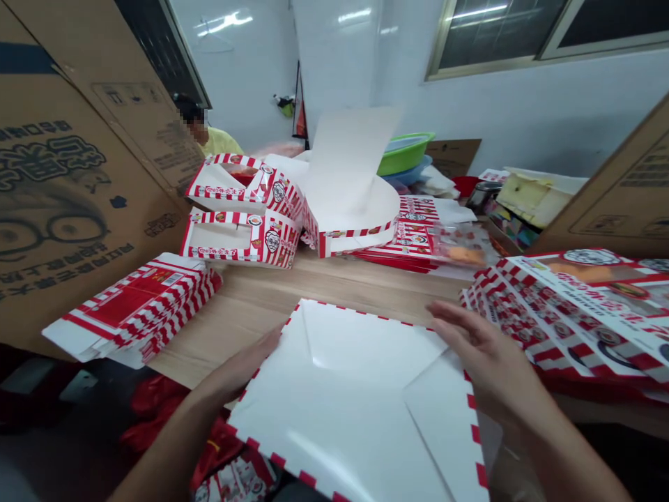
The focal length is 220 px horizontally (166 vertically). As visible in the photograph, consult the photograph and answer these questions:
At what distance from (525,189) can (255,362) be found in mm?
659

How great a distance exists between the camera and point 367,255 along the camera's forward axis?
0.602 meters

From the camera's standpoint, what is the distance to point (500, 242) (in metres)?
0.665

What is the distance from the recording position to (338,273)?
58.2cm

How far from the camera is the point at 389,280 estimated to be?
0.563 metres

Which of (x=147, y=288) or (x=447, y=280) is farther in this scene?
(x=447, y=280)

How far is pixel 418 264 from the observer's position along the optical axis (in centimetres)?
59.3

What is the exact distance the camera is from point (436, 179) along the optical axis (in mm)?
862

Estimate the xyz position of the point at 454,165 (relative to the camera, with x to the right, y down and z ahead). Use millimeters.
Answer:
(901, -876, 1859)

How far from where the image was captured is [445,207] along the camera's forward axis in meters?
0.787

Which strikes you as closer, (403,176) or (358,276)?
(358,276)

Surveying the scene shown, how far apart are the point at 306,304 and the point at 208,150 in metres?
1.557

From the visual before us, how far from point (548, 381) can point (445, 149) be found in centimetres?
195.8

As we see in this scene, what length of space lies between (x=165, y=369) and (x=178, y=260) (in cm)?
28.8

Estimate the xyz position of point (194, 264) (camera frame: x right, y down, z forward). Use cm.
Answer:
(-31.9, 4.2, 45.3)

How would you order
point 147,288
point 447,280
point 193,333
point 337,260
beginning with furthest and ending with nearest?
point 337,260 → point 447,280 → point 193,333 → point 147,288

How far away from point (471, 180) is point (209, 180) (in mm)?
948

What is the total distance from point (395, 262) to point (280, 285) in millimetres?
304

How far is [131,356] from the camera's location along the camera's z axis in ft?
1.149

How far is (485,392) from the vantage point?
22.5 centimetres

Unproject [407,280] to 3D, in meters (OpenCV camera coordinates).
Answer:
(0.170, 0.094, 0.569)

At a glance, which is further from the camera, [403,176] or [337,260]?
[403,176]

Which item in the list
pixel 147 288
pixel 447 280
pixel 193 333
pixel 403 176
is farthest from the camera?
pixel 403 176
